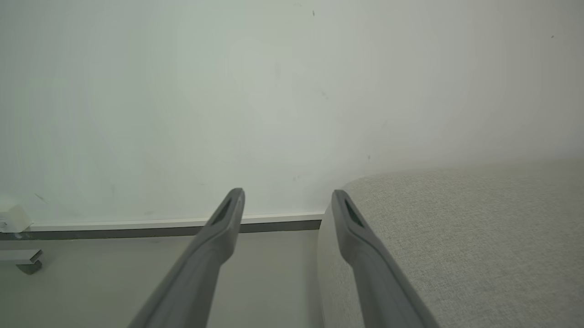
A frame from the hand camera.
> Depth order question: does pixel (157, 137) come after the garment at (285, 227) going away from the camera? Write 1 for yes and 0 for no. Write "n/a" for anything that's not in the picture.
n/a
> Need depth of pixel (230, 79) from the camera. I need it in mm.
From the lens, pixel (230, 79) is about 514 mm away.
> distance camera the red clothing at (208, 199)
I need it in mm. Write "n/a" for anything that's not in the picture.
n/a
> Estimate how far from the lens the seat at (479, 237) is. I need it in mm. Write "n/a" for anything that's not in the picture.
The estimated depth of the seat at (479, 237) from the camera is 222 mm.
